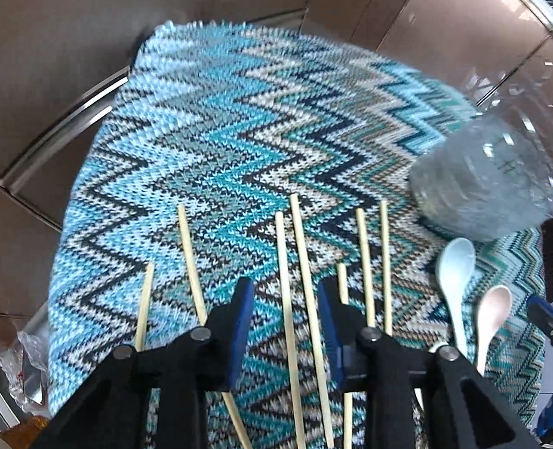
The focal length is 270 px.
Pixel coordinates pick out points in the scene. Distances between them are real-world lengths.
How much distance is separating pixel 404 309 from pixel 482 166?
123mm

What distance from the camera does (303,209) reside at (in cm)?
19.0

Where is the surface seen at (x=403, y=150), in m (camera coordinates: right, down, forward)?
(0.125, -0.073, 0.232)

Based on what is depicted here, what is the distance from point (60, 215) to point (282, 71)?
38.0cm

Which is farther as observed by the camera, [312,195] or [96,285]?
[312,195]

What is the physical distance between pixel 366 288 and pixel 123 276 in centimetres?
16.8

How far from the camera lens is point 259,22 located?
336 millimetres

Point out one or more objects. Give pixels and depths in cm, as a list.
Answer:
- zigzag cloth (225, 132): 19.7 cm

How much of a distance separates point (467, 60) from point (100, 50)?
102.5cm

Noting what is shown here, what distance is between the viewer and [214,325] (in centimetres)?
8.7

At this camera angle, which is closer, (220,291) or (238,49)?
(220,291)

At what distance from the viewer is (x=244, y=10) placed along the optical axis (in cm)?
29.0

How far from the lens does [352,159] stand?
0.213 m

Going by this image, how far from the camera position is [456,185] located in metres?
0.164

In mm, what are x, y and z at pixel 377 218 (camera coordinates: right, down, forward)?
(81, -4, 201)

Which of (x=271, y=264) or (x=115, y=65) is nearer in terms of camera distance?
(x=271, y=264)

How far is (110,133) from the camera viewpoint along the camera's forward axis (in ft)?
0.585

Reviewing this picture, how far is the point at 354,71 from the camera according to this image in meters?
0.252
